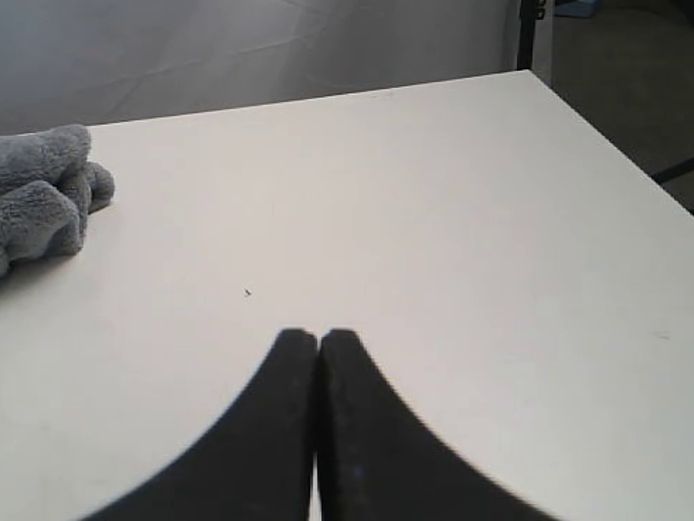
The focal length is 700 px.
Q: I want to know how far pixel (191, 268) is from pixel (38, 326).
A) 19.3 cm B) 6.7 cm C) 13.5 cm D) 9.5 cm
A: D)
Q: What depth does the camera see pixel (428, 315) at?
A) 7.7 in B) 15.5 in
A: B)
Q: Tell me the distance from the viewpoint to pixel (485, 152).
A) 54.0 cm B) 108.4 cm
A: A)
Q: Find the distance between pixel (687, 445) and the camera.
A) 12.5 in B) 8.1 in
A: A)
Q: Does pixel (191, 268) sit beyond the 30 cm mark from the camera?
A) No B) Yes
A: B)
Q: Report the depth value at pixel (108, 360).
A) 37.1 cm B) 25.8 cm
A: A)
